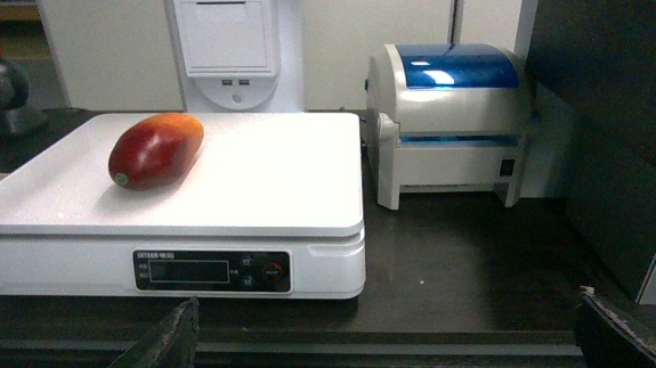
### Would you say the mango is less than 44 centimetres from the gripper's fingertips? Return JSON.
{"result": true}

